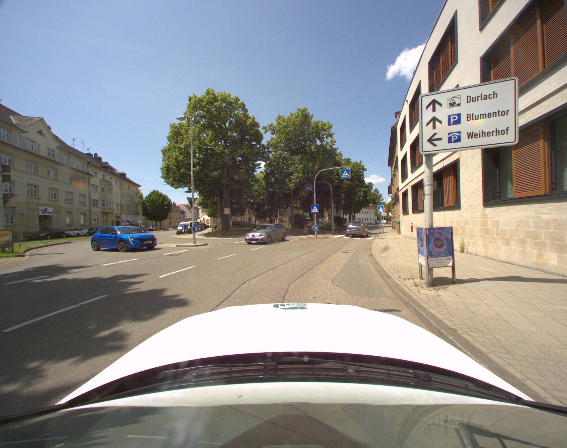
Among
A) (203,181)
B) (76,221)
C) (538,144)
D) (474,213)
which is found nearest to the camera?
(538,144)

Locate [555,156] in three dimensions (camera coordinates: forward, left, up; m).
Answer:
(5.32, -6.72, 1.64)

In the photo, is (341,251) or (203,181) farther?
(203,181)

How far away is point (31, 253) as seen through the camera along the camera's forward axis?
11.5m

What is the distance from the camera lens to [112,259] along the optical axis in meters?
8.83

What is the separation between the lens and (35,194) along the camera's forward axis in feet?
104

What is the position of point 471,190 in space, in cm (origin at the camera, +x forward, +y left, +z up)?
(809, -700, 121)

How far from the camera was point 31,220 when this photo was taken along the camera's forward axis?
30.4m

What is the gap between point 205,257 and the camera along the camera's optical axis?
921 cm

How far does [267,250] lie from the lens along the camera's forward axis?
36.4ft

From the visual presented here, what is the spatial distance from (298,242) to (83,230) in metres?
39.3

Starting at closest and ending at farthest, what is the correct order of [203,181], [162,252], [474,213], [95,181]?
[474,213], [162,252], [203,181], [95,181]

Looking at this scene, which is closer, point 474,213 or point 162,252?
point 474,213

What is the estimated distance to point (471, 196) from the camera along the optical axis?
8112mm

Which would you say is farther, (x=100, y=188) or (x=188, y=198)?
(x=100, y=188)

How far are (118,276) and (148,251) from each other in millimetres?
6372

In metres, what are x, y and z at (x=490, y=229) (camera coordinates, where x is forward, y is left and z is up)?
(7.11, -6.80, -0.24)

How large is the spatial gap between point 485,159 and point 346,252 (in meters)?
6.20

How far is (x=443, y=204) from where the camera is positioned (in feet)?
37.5

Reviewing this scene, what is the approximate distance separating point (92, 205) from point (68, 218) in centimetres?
817

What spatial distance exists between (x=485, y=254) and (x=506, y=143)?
497 centimetres

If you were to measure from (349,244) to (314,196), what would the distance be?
22.9m

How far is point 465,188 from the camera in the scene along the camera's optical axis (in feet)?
27.7
